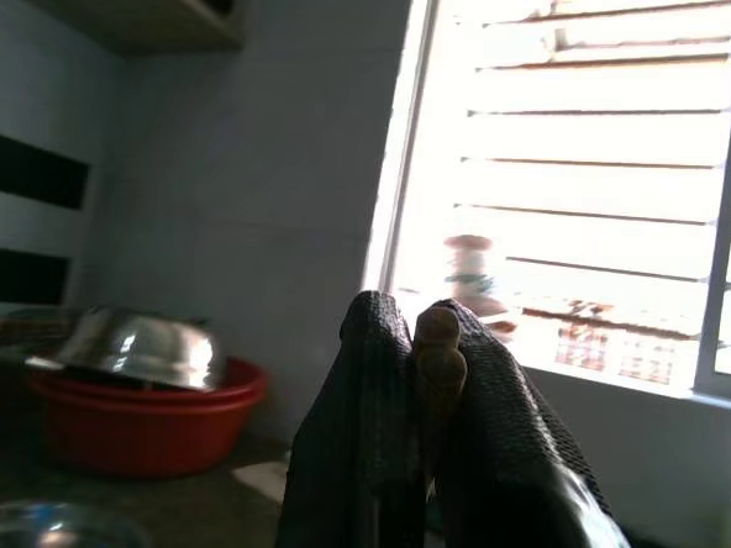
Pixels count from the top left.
<question>I need to know which is nearer the camera, the spot at (447, 277) or the spot at (372, 351).</question>
<answer>spot at (372, 351)</answer>
<question>Is the spot at (274, 470) in front of the spot at (299, 1), as seen from the camera? (yes/no)</question>
<answer>yes</answer>
<question>The spot at (157, 20) is how far from the camera? I need it in inches. Leave out the unit.</question>
<answer>33.6</answer>
<question>Give me the depth of the spot at (320, 88). I need it in inches. Leave out the unit.</question>
<answer>32.8</answer>
